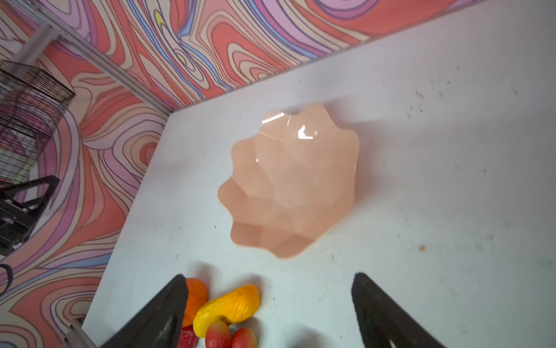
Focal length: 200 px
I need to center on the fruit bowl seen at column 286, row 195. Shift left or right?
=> right
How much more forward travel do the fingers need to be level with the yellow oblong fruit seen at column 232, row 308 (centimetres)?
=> Estimated 11.7 centimetres.
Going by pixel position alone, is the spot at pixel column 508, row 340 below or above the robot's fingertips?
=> The spot at pixel column 508, row 340 appears below the robot's fingertips in the picture.
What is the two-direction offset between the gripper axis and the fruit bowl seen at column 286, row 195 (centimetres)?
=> The in-plane displacement from the gripper axis to the fruit bowl seen at column 286, row 195 amounts to 3.8 centimetres right and 11.1 centimetres down.
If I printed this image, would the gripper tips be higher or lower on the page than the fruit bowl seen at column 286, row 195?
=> The gripper tips are lower in the image.
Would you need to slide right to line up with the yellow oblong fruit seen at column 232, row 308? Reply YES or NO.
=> NO
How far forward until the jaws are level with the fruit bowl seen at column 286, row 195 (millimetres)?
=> The fruit bowl seen at column 286, row 195: 246 millimetres.
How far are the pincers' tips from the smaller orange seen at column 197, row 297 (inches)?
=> Something like 13.1 inches.
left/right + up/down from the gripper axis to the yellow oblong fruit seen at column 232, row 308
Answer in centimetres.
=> It's 5.1 centimetres left and 21.8 centimetres down in the gripper's frame.
